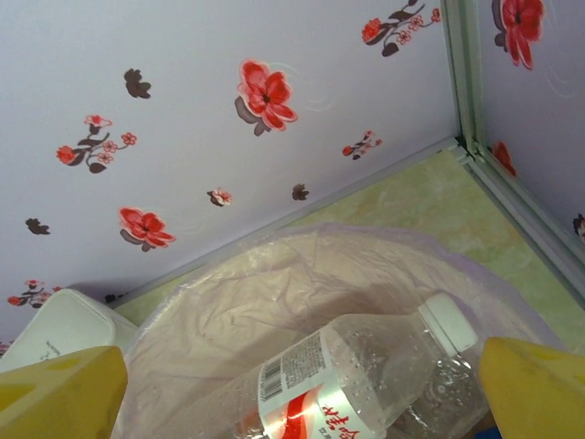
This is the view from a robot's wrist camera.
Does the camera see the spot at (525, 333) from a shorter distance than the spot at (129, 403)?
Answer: yes
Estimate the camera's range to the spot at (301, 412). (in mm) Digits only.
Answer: 184
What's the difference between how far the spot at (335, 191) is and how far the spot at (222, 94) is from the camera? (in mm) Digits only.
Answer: 165
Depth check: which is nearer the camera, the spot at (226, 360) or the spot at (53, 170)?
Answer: spot at (226, 360)
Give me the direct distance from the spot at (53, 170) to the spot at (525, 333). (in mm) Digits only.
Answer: 625
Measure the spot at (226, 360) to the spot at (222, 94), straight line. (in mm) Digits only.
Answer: 372
